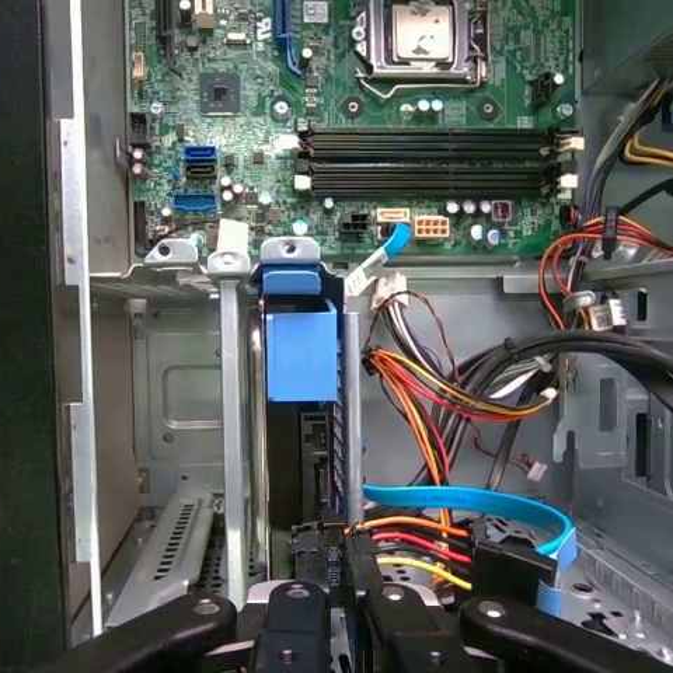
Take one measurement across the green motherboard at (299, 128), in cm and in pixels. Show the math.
Physical span ≈ 24.2 cm
Edges: (131, 128), (569, 128)
Span in the image = 569 − 131 = 438 px
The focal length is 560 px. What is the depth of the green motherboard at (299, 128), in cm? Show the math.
Depth = focal length × physical span / span in the image = 560 × 24.2 / 438 = 30.9 cm
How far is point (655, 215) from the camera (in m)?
0.326
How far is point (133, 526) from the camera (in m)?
0.289
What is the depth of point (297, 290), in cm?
16.2
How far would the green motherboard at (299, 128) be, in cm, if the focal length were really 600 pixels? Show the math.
Depth = focal length × physical span / span in the image = 600 × 24.2 / 438 = 33.2 cm
